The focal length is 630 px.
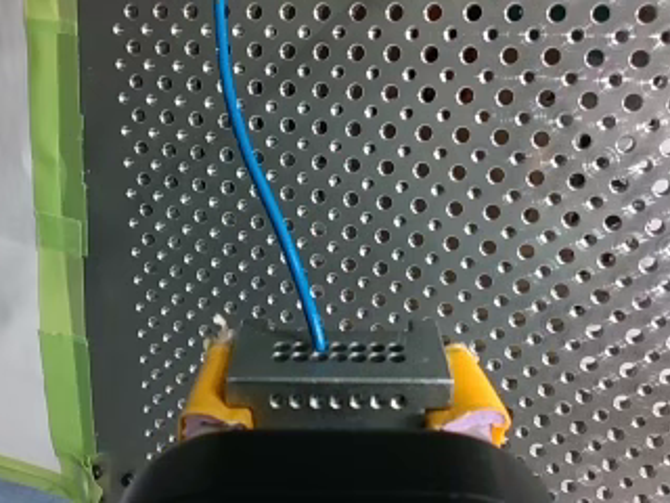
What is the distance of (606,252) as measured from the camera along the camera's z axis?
0.32m

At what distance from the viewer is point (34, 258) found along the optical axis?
44.4 cm

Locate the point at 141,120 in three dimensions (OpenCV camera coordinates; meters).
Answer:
(-0.120, -0.081, 0.393)

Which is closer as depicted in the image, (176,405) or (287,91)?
(287,91)

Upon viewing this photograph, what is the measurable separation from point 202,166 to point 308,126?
2.91 inches

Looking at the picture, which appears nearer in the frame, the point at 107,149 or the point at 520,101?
the point at 520,101

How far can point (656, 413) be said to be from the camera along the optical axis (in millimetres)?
334

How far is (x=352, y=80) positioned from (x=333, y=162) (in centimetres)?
4.5

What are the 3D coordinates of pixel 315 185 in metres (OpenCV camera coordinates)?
(-0.011, -0.038, 0.364)

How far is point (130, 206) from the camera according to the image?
1.336 feet

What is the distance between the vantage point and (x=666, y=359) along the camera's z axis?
0.33 m

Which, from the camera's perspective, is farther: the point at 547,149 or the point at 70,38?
the point at 70,38

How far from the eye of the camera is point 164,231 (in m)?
0.41

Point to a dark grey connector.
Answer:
(340,367)

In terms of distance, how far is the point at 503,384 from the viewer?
360 mm

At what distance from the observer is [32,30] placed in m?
0.40

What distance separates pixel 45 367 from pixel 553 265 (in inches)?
14.36

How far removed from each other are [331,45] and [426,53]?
5.1cm

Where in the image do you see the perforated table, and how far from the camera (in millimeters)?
(564, 210), 324 millimeters

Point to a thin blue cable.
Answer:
(266, 198)
